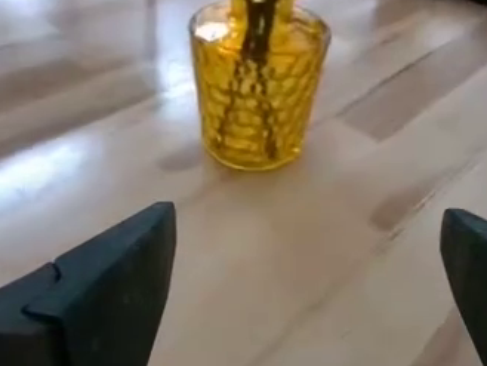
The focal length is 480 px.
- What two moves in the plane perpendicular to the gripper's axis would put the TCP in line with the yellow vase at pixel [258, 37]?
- 0.018 m to the left and 0.026 m up.
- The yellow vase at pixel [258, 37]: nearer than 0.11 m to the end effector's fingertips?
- No.
